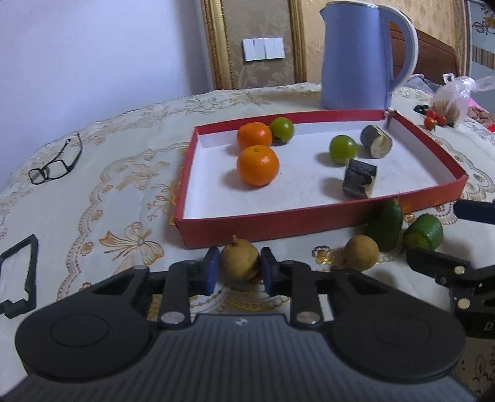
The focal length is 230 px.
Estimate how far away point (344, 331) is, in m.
0.052
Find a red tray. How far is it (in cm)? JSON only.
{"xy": [278, 224], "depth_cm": 17.1}
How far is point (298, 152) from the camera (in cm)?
28.3
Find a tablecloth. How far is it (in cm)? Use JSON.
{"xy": [124, 192], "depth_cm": 26.0}
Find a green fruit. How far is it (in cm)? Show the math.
Position in the image: (281, 130)
Edge pixels: (282, 117), (282, 144)
Apparent size = 144 − 117 = 27 px
True size ≈ 3.6 cm
Distance = focal length × true size / apparent size = 230 × 3.6 / 27 = 30.7 cm
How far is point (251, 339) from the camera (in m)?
0.054
